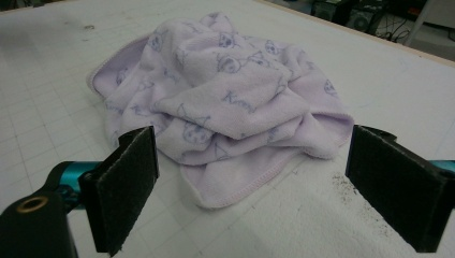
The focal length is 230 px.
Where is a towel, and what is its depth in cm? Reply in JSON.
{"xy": [225, 101], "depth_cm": 17.0}
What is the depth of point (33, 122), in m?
0.227
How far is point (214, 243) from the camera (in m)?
0.145
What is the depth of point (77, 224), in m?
0.155
